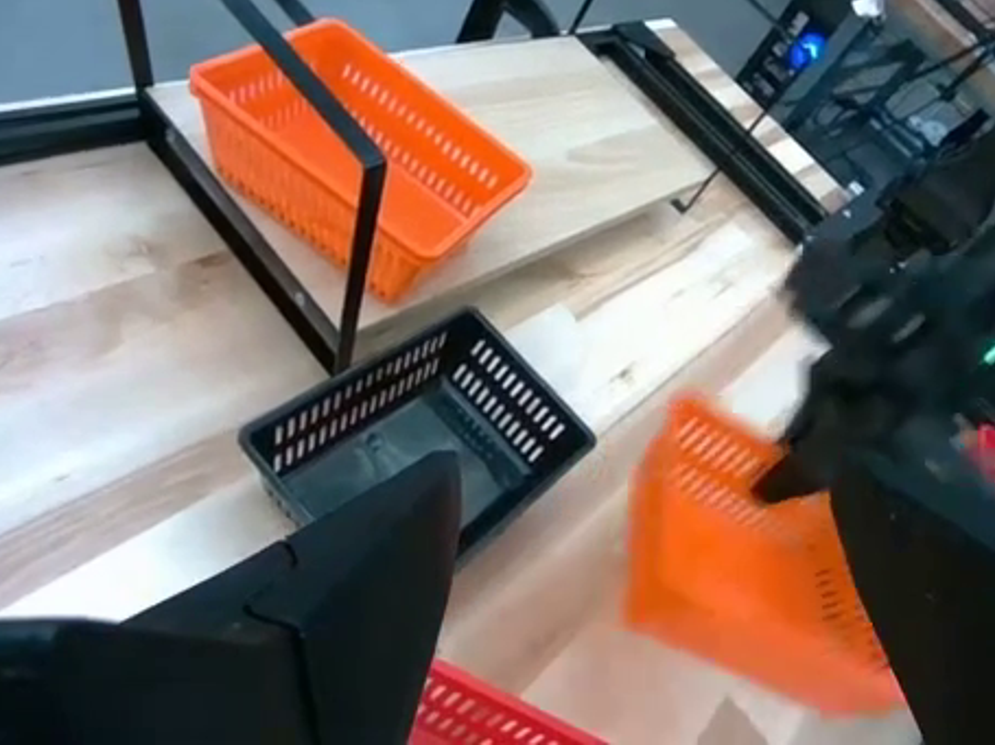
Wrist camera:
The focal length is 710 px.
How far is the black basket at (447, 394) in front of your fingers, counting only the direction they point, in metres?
0.309m or so.
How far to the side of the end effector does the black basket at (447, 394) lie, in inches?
I'd say 3.7in to the left.
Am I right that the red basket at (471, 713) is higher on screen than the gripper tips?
No.
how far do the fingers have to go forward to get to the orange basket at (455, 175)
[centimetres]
Around 35.5cm to go.
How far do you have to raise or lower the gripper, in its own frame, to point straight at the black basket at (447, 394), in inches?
You'd move 4.5in down.
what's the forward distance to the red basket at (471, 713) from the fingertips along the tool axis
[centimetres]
Still 14.5cm.
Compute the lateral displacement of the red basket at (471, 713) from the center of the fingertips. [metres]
Maybe 0.060m to the left.
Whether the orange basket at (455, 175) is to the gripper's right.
No
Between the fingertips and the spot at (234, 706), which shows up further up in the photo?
In the photo, the fingertips appear further up.
